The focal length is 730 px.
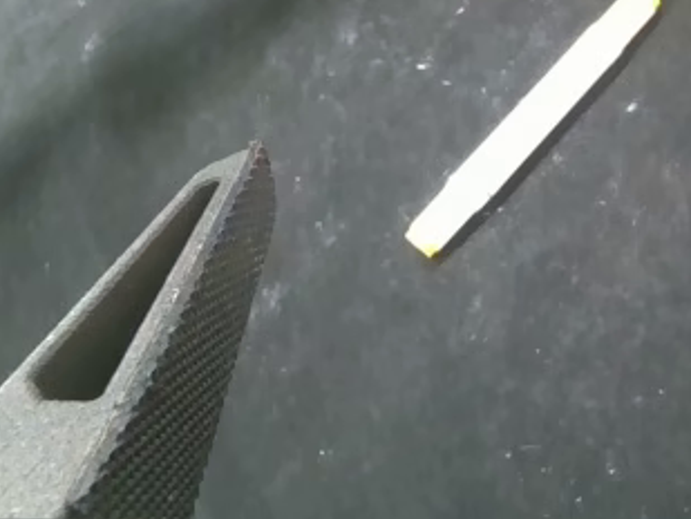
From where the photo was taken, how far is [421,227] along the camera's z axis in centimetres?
30.8

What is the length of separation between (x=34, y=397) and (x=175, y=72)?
0.421 metres

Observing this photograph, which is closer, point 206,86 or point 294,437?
point 294,437

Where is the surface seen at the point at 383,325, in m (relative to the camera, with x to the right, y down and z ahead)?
(0.017, 0.027, 0.309)

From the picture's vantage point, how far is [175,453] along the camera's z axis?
96 mm

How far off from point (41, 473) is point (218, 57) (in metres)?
0.415

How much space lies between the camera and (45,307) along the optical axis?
440mm

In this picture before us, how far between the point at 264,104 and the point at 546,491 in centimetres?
26.7

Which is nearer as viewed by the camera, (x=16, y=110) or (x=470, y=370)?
(x=470, y=370)

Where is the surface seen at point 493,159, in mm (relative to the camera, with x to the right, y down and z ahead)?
(63, -42, 303)

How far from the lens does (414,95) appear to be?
1.176ft

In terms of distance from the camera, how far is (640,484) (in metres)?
0.225

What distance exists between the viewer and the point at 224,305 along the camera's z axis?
11.2 centimetres

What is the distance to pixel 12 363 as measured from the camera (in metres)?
0.434

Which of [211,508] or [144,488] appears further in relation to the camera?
[211,508]

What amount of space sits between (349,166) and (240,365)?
0.106 m

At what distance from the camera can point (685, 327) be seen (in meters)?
0.236

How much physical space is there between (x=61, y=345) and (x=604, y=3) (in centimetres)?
29.8

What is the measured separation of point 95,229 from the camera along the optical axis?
0.448m

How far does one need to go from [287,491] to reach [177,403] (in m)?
0.218

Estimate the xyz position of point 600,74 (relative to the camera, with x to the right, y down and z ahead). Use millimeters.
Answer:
(110, -80, 297)

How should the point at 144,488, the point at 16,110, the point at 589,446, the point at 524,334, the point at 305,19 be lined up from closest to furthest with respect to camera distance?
the point at 144,488 → the point at 589,446 → the point at 524,334 → the point at 305,19 → the point at 16,110

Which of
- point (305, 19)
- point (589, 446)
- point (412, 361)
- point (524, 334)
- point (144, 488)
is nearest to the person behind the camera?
point (144, 488)
